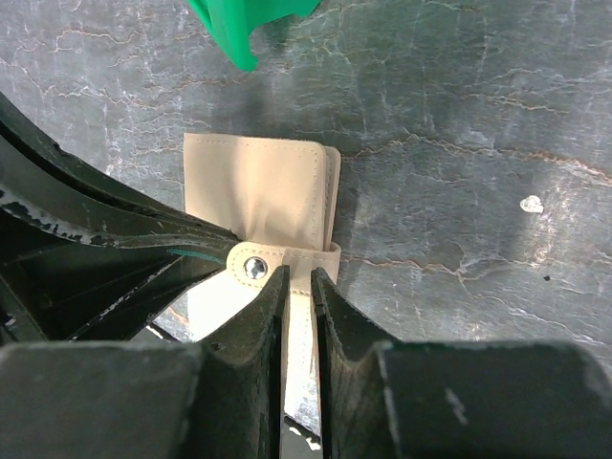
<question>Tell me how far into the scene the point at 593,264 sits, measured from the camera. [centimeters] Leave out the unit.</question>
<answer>12.5</answer>
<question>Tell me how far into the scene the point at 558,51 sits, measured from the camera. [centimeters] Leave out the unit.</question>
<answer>11.7</answer>
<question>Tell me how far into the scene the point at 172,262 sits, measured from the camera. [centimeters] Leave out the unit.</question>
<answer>13.8</answer>
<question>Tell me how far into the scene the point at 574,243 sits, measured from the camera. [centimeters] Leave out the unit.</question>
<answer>12.6</answer>
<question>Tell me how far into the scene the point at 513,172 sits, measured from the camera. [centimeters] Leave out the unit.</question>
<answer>13.0</answer>
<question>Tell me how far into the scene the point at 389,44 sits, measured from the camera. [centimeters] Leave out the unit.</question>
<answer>14.0</answer>
